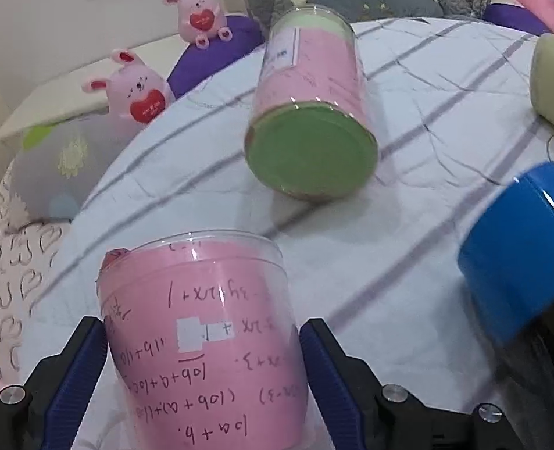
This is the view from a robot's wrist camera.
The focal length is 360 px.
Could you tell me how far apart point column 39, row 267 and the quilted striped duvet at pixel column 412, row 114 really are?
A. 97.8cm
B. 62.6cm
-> A
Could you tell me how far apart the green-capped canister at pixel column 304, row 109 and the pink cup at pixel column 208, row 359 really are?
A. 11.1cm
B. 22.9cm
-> A
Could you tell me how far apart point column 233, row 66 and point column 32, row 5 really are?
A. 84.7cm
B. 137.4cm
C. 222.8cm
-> B
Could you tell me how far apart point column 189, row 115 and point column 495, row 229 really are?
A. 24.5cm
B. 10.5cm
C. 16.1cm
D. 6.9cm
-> A
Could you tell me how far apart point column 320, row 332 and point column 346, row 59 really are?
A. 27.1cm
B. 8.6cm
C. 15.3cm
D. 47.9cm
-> C
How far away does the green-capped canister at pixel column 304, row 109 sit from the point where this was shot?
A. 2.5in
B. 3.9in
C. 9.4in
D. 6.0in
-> D
